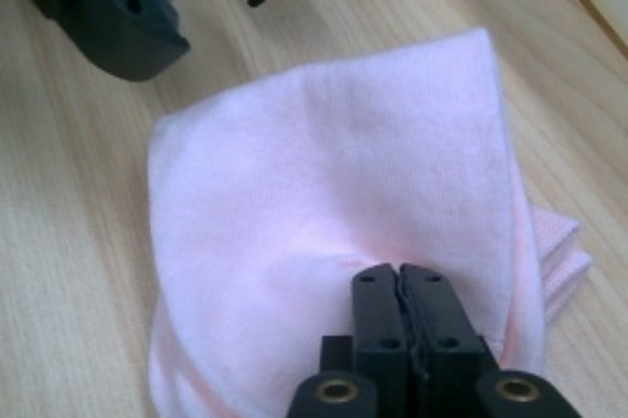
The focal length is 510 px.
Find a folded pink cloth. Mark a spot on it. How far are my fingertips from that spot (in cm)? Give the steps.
Where the fingertips would meet: pixel (392, 302), depth ≈ 11.2 cm
Folded pink cloth: pixel (325, 212), depth ≈ 10.1 cm
Ahead = object depth - fingertip depth = 10.1 - 11.2 = -1.1 cm
Right of the fingertips ≈ -1.4 cm
Down from the fingertips ≈ -1.8 cm
Total distance = sqrt(ahead^2 + right^2 + down^2) = sqrt((-1.1)^2 + (-1.4)^2 + (-1.8)^2) = 2.5 cm
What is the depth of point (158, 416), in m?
0.107
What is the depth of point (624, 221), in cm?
14.0
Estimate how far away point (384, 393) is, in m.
0.068
